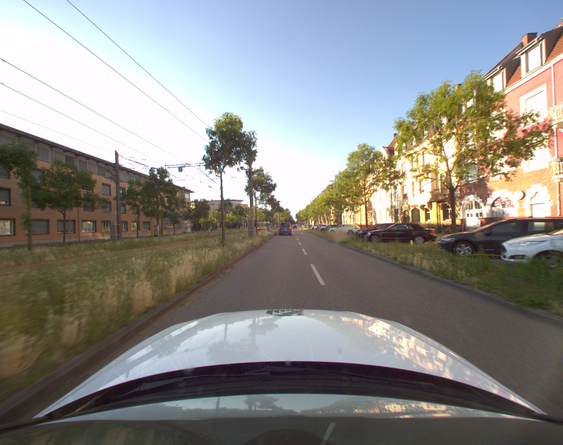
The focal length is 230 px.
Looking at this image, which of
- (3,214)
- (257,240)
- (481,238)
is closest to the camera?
(481,238)

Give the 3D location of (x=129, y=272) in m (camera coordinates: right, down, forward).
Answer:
(-3.22, 1.03, 4.81)

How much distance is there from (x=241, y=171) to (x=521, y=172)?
66.4 feet

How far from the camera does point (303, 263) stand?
895cm

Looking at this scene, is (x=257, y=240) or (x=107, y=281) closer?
(x=107, y=281)

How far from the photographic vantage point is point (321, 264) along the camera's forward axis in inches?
346

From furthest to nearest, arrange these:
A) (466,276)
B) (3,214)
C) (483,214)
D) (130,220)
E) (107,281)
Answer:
(130,220)
(3,214)
(483,214)
(466,276)
(107,281)

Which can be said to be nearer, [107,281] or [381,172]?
[107,281]

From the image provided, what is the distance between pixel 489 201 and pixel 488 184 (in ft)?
4.63

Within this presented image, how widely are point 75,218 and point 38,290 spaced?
42304mm

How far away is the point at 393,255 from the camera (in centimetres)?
895

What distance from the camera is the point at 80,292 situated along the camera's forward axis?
362cm

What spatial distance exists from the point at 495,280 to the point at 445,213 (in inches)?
986

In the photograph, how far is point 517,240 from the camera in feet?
20.9

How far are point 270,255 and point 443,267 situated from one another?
280 inches

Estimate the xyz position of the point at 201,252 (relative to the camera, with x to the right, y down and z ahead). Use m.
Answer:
(-2.79, 1.03, 7.91)

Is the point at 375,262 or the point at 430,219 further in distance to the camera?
the point at 430,219

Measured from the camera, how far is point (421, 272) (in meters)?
6.78

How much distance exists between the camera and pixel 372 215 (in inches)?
1843

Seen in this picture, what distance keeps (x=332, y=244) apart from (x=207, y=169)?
11.1m

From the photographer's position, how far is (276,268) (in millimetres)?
7940

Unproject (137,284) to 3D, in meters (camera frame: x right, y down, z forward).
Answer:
(-2.75, 1.18, 4.35)

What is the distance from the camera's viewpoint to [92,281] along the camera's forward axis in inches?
165
